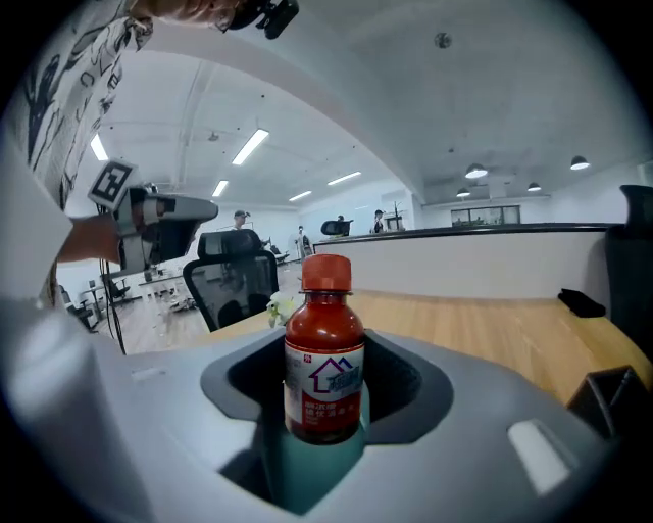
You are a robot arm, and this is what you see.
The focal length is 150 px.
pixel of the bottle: (x=324, y=357)
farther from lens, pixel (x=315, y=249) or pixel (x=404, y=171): Pixel (x=404, y=171).
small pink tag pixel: No small pink tag in view.
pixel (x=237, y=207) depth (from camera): 5.56 m.
